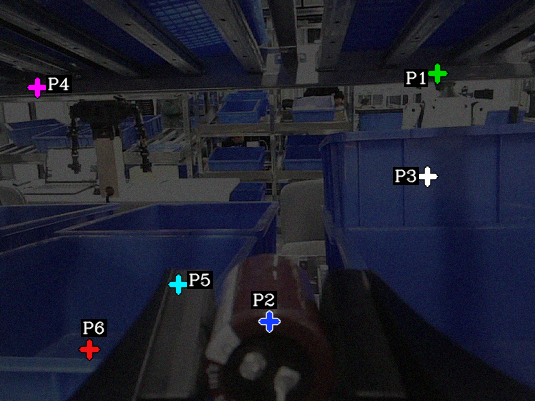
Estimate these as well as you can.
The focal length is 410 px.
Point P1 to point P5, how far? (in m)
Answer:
0.922 meters
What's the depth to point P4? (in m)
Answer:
1.030 meters
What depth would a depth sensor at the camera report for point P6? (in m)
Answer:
0.604 meters
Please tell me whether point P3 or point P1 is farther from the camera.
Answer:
point P1
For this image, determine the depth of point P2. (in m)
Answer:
0.089 meters
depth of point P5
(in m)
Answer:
0.105 meters
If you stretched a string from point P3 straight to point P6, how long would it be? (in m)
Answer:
0.545 meters
